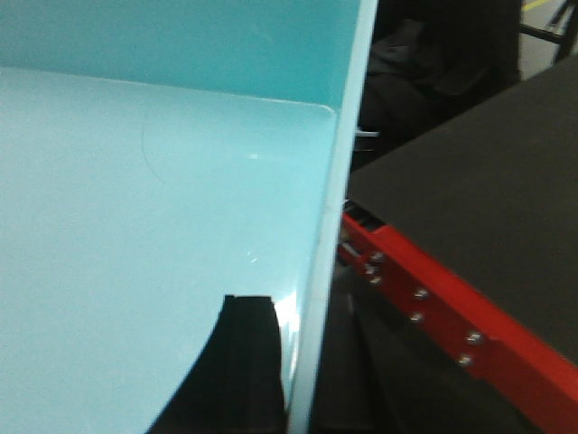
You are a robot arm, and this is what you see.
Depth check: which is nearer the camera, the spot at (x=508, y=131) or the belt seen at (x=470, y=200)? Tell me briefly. It looks like the belt seen at (x=470, y=200) is nearer.
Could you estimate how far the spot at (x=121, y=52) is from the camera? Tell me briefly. 21.5 cm from the camera.
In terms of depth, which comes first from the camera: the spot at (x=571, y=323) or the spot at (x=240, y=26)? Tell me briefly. Closer: the spot at (x=240, y=26)
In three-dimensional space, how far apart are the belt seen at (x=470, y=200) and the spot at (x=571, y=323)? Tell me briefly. 19.8 cm
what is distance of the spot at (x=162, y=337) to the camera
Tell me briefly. About 18.2 cm from the camera.
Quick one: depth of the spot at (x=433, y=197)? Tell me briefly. Its depth is about 58.8 cm.
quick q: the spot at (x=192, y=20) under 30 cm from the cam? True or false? true
